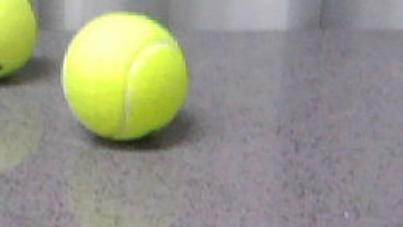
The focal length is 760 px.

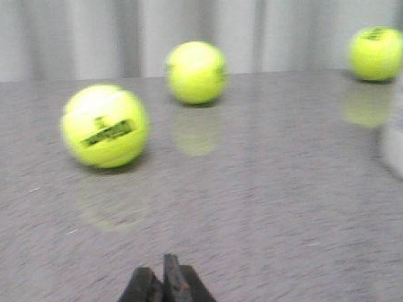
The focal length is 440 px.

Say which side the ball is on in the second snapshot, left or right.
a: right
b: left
b
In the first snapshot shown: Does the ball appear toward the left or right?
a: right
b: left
b
